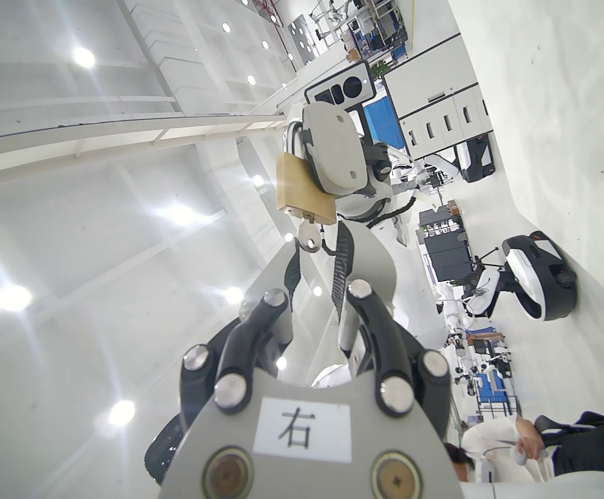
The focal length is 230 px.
Give the depth of the spot at (531, 41) relative to the camera. In meters, please. Digits only.
Answer:
0.19
The spot at (244, 136) closer than 2m to the lens? Answer yes or no.
Answer:
No
The spot at (546, 227) — depth? In meters, please. Digits only.
Answer:
0.33
which is nearer, the spot at (521, 136) or the spot at (217, 30)
Answer:
spot at (521, 136)
Tell me how far it is between the spot at (155, 415) and the spot at (244, 136). In meters, please. Digits only.
Answer:
4.75
